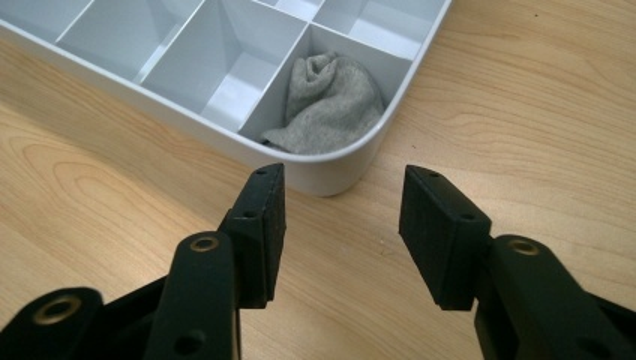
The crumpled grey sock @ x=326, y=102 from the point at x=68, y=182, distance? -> Around 18.2 centimetres.
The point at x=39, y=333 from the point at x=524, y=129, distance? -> Around 23.4 centimetres.
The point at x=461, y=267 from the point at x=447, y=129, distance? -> Around 14.8 centimetres.
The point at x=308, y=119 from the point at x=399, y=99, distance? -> Around 5.7 centimetres.
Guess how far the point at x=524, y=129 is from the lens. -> Around 20.0 centimetres.
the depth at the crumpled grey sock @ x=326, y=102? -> Around 17.1 centimetres.
